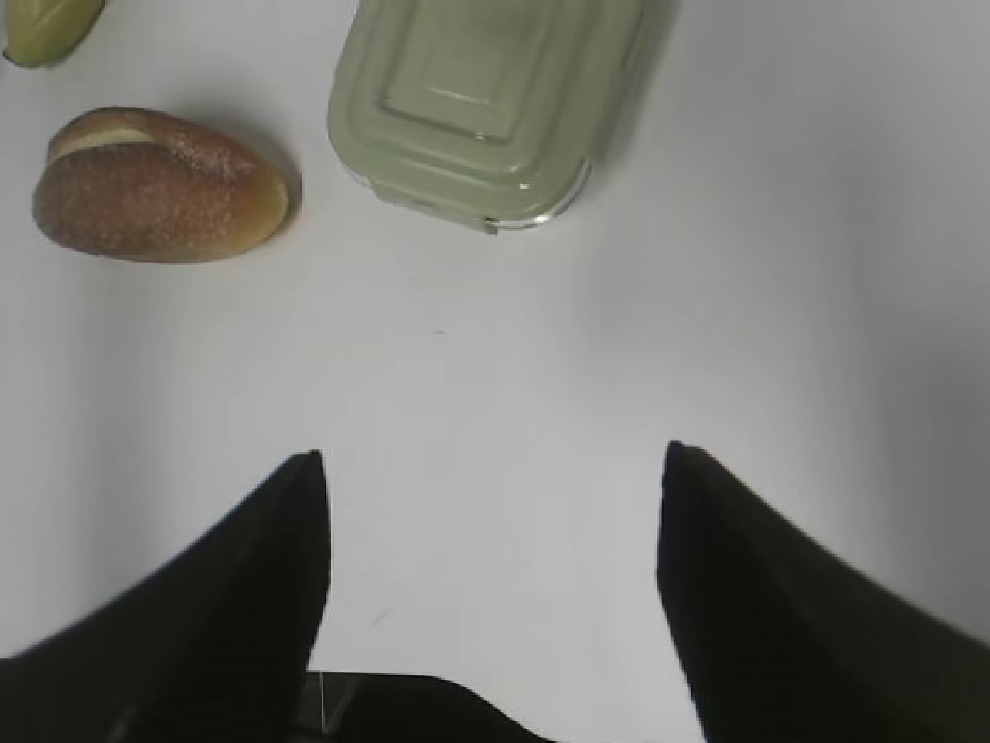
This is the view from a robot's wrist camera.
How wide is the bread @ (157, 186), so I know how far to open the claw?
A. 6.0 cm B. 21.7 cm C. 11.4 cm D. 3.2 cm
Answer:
A
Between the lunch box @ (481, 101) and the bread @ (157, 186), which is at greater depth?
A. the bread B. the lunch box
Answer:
A
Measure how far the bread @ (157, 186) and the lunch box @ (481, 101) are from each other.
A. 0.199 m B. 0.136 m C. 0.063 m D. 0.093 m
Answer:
B
